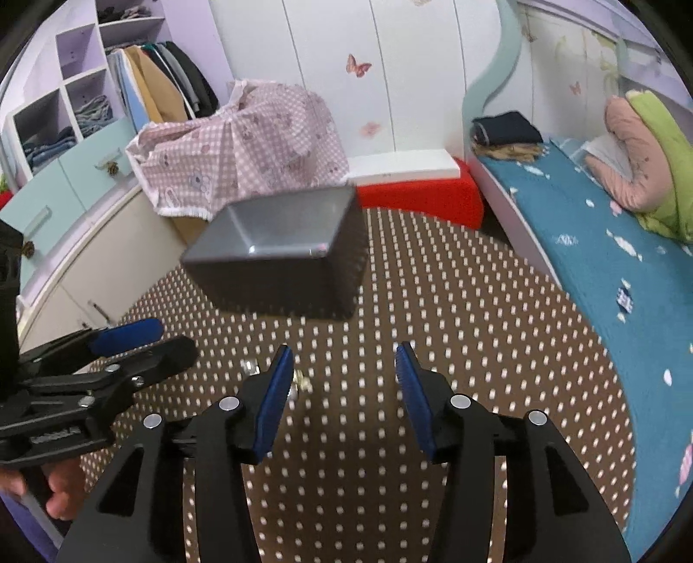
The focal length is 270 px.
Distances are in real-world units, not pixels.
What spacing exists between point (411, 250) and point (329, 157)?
996 mm

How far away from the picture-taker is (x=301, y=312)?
0.687 ft

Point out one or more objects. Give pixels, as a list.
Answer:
- earrings [299,383]

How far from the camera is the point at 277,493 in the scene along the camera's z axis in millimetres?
123

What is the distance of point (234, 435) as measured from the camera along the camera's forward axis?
0.213 ft

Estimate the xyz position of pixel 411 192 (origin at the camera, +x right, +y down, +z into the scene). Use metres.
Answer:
(0.301, -0.413, 1.072)

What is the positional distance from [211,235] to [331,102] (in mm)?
1232

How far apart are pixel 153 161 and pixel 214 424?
94.8cm

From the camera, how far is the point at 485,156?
0.97 metres

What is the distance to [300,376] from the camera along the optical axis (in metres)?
0.18

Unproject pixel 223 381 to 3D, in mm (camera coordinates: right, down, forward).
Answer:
(-93, 73, 188)

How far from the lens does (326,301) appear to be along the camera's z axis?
0.19 m

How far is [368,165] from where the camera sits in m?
1.17

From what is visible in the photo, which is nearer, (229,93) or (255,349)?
(255,349)

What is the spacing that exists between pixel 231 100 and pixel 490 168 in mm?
1214

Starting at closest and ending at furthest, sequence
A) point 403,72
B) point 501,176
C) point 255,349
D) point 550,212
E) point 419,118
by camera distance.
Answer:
1. point 255,349
2. point 550,212
3. point 501,176
4. point 403,72
5. point 419,118

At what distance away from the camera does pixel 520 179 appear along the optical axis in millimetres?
796

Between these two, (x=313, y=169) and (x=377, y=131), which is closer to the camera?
(x=313, y=169)
